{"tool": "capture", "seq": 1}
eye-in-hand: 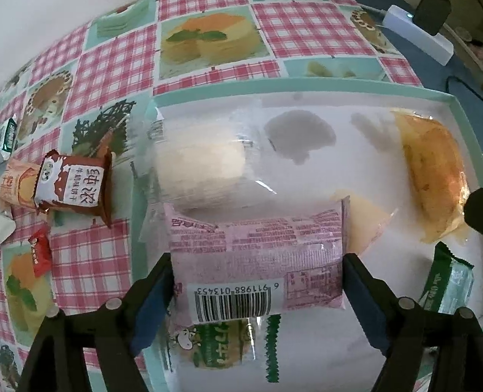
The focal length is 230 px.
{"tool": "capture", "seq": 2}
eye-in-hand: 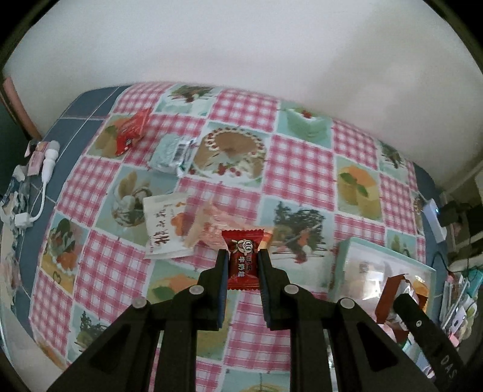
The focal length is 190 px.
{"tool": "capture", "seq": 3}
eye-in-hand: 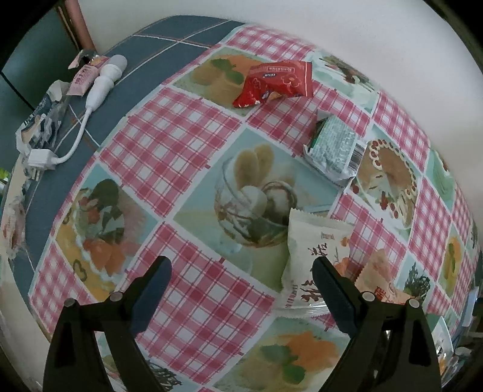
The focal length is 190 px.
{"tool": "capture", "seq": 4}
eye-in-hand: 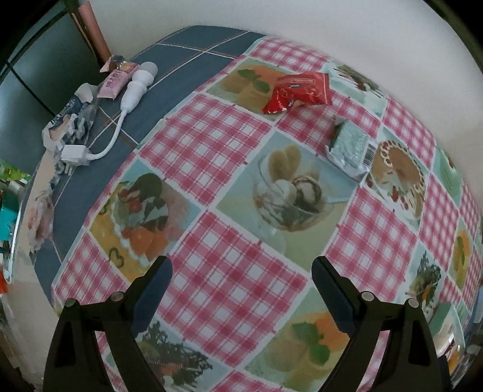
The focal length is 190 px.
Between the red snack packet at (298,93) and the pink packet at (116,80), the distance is 31 cm.
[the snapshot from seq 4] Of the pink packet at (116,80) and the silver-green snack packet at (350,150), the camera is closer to the silver-green snack packet.
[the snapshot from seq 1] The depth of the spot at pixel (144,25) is 23 cm.
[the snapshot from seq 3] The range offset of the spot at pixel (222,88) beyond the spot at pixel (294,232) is 5 cm.
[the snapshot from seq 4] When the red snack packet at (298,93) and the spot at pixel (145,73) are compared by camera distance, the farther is the spot at pixel (145,73).
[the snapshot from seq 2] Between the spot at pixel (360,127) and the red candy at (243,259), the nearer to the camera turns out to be the red candy at (243,259).
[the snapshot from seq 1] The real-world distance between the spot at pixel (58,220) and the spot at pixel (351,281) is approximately 23 cm.
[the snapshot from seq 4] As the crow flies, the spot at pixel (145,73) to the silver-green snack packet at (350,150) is 31 cm.
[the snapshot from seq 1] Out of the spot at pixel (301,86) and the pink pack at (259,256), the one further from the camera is the spot at pixel (301,86).
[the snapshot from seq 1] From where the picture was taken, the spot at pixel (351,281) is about 9 cm away.
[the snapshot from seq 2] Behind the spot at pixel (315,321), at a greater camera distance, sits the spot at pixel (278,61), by 23 cm.
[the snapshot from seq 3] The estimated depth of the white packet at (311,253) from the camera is 13 cm.
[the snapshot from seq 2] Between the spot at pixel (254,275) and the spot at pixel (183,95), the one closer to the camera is the spot at pixel (254,275).
